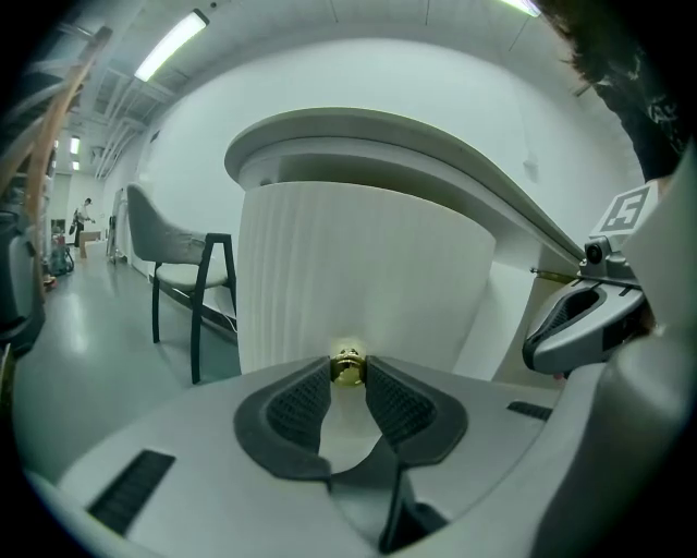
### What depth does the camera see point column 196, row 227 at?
35.6 in.

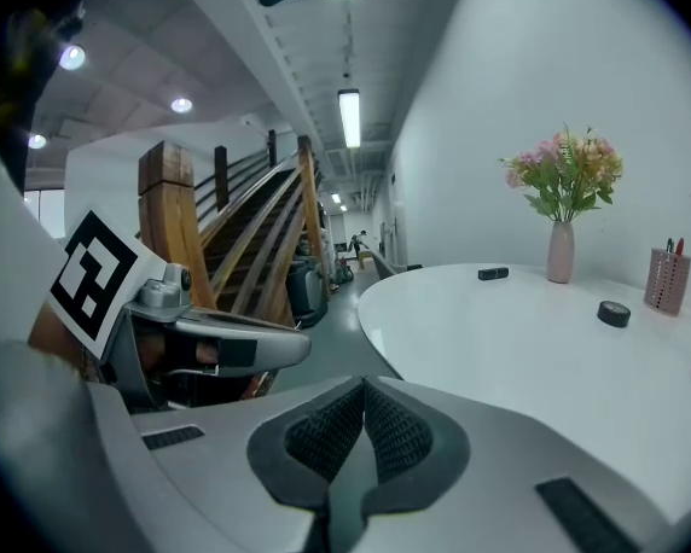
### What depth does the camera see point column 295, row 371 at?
52.4 in.

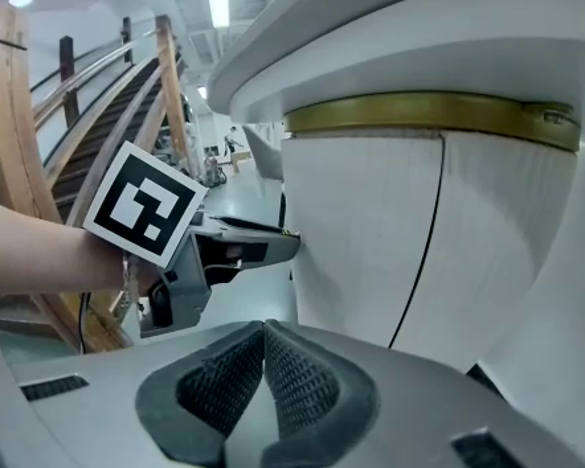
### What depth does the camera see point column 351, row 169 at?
6.0 in.

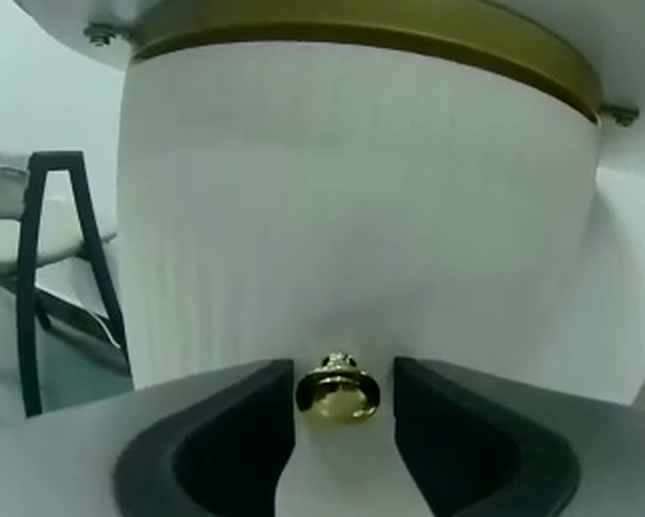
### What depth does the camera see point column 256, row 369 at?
3.8 in.

